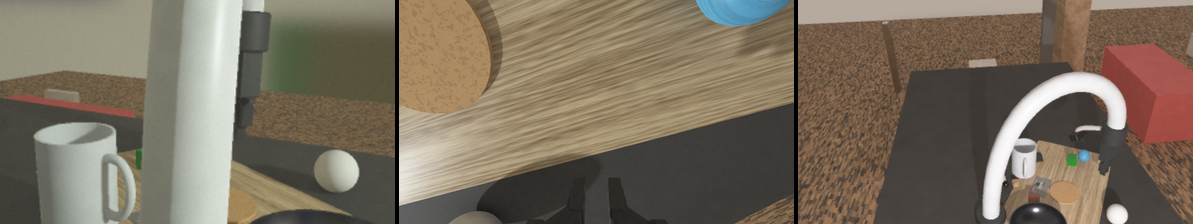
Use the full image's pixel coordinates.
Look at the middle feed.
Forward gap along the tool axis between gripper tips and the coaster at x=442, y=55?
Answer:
roughly 4.8 centimeters
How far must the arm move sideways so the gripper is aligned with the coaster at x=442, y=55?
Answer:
left: 9.4 centimeters
